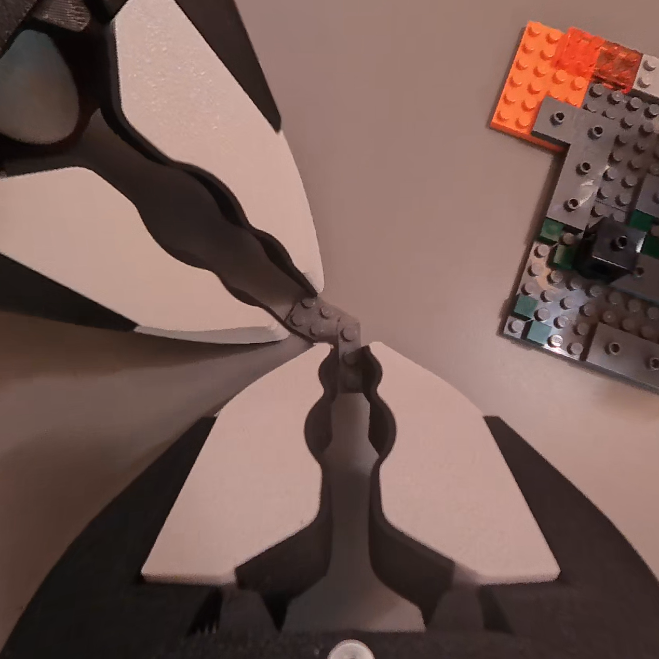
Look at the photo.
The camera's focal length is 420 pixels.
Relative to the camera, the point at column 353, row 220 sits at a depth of 0.173 meters.
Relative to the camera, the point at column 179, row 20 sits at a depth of 0.101 meters.
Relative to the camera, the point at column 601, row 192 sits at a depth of 0.167 meters.
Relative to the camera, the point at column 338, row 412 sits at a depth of 0.158 meters.
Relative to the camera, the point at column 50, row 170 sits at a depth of 0.097 meters.
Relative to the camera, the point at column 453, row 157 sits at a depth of 0.177 meters.
